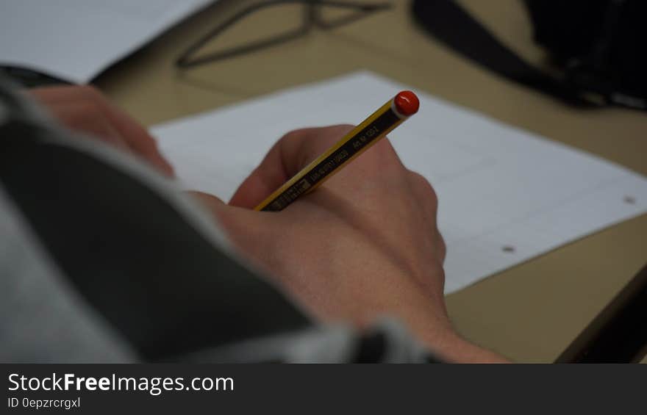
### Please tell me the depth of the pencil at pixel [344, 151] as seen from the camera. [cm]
39.8 centimeters

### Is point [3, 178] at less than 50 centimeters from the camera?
yes

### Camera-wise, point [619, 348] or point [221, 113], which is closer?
point [619, 348]

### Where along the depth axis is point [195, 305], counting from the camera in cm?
26.5 centimeters

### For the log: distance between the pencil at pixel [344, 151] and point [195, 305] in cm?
14.5 centimeters

